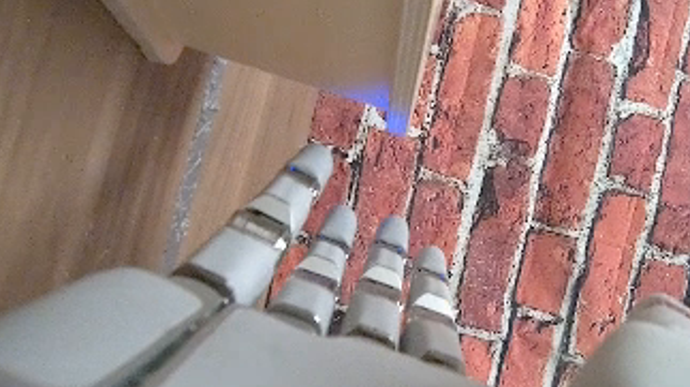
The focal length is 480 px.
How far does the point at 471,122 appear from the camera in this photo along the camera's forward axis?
0.54 meters

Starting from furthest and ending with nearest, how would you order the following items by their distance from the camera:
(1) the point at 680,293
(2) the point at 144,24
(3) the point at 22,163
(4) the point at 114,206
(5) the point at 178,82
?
(1) the point at 680,293, (5) the point at 178,82, (4) the point at 114,206, (2) the point at 144,24, (3) the point at 22,163

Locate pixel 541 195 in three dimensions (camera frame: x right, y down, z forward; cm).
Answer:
(23.2, 0.2, 52.9)

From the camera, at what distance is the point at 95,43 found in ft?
0.61

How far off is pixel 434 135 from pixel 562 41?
18.5 cm

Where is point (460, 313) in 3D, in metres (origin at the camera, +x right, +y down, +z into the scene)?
(0.135, 0.128, 0.532)

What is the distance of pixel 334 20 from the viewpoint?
15.6 cm

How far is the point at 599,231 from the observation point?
51.5 cm

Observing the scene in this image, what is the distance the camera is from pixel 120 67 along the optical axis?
0.20 metres

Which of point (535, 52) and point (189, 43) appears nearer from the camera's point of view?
point (189, 43)

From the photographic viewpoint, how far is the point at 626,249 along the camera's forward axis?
0.51 meters

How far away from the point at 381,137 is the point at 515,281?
0.719ft

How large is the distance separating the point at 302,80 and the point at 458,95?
1.242 ft

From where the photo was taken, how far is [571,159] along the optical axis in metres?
0.53

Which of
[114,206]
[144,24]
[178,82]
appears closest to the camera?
[144,24]

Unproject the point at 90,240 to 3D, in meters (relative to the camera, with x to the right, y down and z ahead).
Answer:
(-0.096, 0.018, 0.209)

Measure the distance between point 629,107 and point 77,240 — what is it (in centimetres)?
54.9

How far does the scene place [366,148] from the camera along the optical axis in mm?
545

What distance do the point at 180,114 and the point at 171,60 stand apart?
0.04m

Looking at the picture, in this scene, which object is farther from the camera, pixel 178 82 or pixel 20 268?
pixel 178 82

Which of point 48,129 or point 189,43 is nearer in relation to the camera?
point 48,129

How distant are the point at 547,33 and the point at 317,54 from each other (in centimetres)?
45.5

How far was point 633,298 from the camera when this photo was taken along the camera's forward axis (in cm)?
50.6
